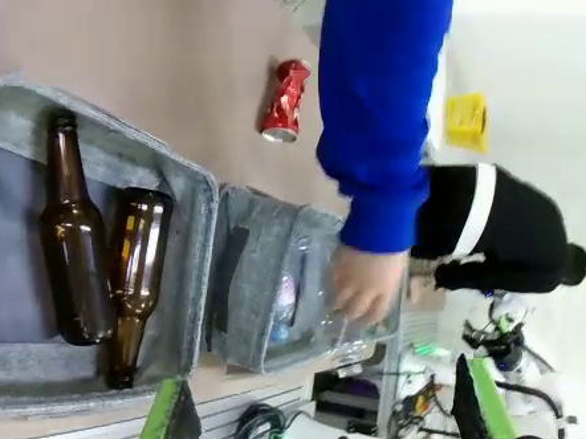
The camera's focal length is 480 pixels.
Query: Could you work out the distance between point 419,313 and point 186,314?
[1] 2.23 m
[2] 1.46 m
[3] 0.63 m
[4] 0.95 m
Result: [1] 2.23 m
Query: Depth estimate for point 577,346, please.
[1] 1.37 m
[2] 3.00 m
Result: [2] 3.00 m
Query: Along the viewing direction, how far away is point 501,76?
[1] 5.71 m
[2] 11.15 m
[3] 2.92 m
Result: [3] 2.92 m
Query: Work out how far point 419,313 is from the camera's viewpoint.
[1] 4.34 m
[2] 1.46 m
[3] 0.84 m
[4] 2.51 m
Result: [4] 2.51 m
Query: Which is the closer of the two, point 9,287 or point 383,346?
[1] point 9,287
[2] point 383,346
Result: [1] point 9,287
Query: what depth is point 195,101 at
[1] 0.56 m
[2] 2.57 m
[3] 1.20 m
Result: [1] 0.56 m
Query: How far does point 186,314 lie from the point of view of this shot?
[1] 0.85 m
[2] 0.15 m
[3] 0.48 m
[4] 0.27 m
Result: [3] 0.48 m
